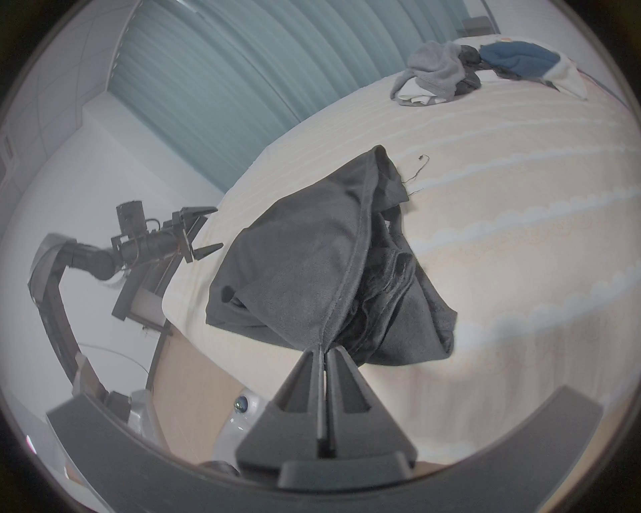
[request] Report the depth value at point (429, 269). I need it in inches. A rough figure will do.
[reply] Estimated at 5 in.
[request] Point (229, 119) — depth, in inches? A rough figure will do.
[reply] About 52 in from the camera.
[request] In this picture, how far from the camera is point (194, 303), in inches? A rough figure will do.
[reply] It's 14 in away.
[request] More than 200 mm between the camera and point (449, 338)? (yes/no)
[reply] No
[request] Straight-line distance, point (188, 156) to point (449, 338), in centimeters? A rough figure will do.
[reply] That's roughly 282 cm.
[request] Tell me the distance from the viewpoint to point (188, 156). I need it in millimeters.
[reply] Depth: 1742 mm.
